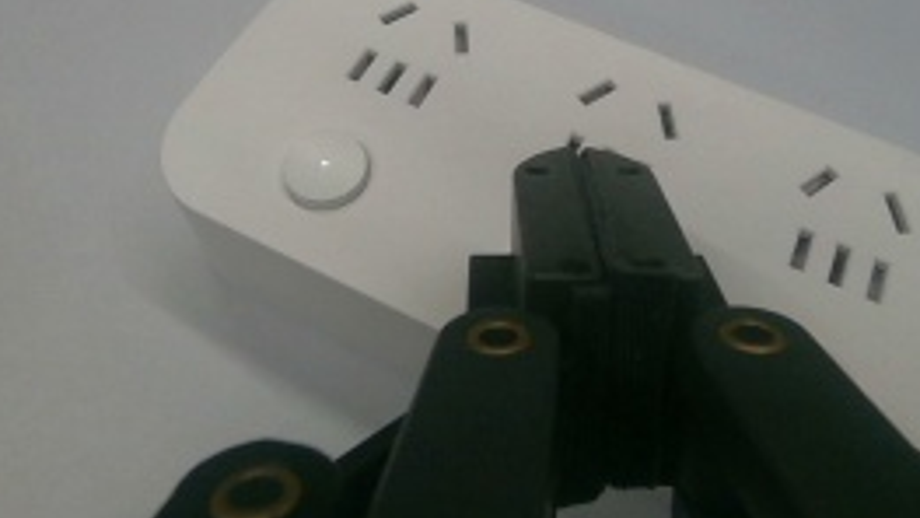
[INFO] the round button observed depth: 131 millimeters
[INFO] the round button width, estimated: 14 millimeters
